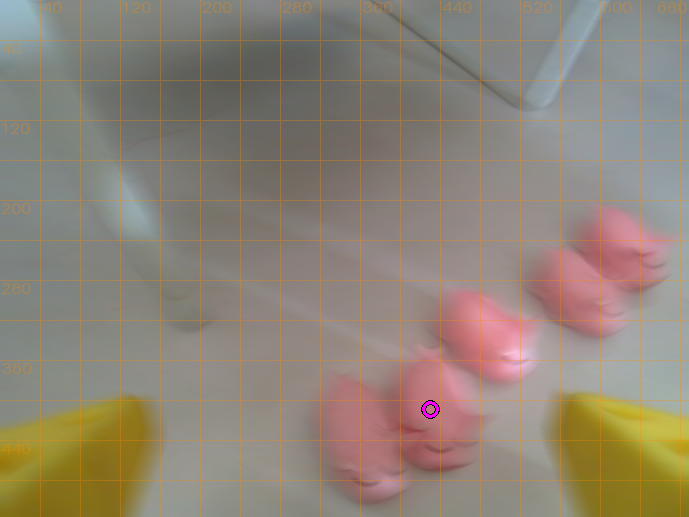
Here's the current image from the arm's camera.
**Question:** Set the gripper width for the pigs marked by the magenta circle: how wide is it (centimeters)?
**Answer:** about 3.2 centimeters

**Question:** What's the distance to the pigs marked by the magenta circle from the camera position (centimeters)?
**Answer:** about 17.2 centimeters

